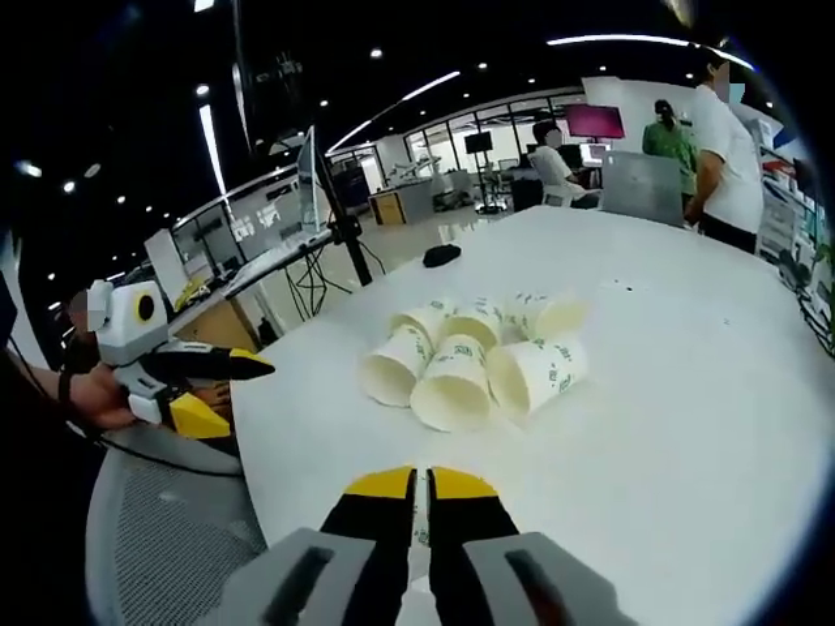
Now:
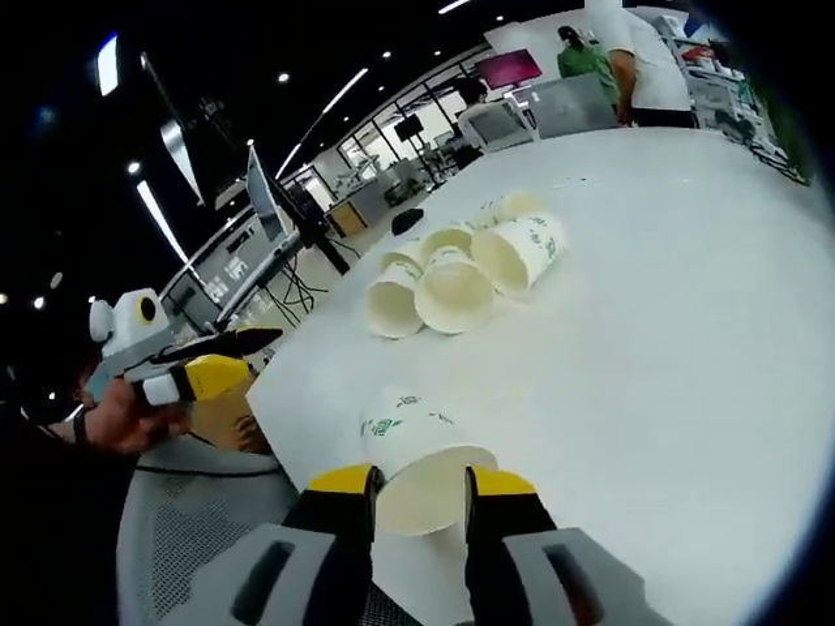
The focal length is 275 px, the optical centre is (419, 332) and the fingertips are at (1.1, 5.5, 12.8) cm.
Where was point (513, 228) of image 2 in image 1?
[535, 355]
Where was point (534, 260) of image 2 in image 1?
[541, 394]
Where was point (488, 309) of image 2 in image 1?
[482, 419]
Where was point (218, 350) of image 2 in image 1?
[208, 369]
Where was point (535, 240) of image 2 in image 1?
[552, 377]
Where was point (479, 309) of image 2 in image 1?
[473, 416]
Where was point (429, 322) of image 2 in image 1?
[419, 413]
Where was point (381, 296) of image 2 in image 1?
[385, 366]
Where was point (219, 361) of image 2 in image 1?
[202, 413]
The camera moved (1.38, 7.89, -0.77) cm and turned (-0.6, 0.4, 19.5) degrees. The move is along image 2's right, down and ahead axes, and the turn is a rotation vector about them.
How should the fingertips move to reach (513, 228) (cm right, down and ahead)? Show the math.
In image 1: (535, 355)
Lens distortion: too large to triangulate
Depth by eye ≈ 22.9 cm
Right of the camera ≈ 8.6 cm
Down from the camera ≈ -9.6 cm
From the fingertips = (right, down, depth) − fingertips = (8.6, -9.6, 22.9) − (1.1, 5.5, 12.8) = (7.5, -15.1, 10.1) cm
Is that point where the fingertips would close? no
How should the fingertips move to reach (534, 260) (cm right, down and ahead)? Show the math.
In image 1: (541, 394)
Lens distortion: too large to triangulate
Depth by eye ≈ 22.3 cm
Right of the camera ≈ 10.2 cm
Down from the camera ≈ -6.5 cm
From the fingertips = (right, down, depth) − fingertips = (10.2, -6.5, 22.3) − (1.1, 5.5, 12.8) = (9.1, -12.0, 9.5) cm
Is that point where the fingertips would close? no
